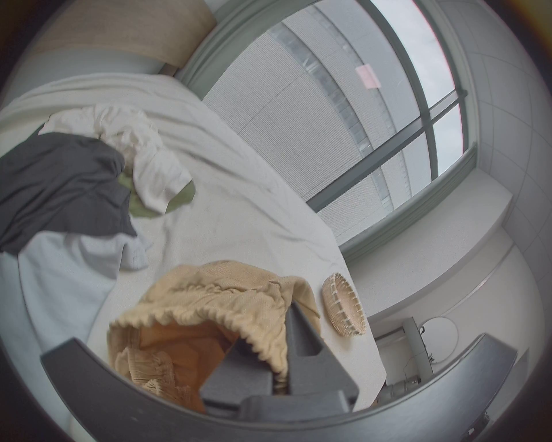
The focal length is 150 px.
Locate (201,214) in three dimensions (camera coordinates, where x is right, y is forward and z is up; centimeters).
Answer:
(-16.5, 31.1, 1.4)

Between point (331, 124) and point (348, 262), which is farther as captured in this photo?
point (348, 262)

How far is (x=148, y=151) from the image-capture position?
204 millimetres

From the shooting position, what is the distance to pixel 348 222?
1.598 m

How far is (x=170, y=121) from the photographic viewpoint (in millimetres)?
379

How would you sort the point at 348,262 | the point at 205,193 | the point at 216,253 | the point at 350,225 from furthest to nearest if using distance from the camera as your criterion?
the point at 348,262 > the point at 350,225 > the point at 205,193 > the point at 216,253

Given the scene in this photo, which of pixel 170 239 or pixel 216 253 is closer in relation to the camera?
pixel 170 239

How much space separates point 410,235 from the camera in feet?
4.858

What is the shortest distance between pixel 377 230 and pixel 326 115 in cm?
135.7

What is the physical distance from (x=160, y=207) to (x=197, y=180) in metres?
0.150

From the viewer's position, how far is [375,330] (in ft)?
5.207

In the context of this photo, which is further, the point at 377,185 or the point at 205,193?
the point at 377,185

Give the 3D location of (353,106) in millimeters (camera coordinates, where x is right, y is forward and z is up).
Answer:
(651, 951, 952)

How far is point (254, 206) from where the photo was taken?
0.518m

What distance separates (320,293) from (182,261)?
0.490 meters

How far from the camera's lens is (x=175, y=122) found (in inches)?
15.71

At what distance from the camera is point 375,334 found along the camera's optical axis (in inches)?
60.99

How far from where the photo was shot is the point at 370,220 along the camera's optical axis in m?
1.603

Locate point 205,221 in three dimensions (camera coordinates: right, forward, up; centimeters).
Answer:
(-15.4, 30.9, -0.1)

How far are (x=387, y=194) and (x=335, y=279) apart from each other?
1.375 meters

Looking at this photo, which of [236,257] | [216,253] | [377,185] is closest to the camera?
[216,253]

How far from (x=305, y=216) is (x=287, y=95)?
0.916m

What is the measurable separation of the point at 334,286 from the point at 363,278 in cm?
159.8
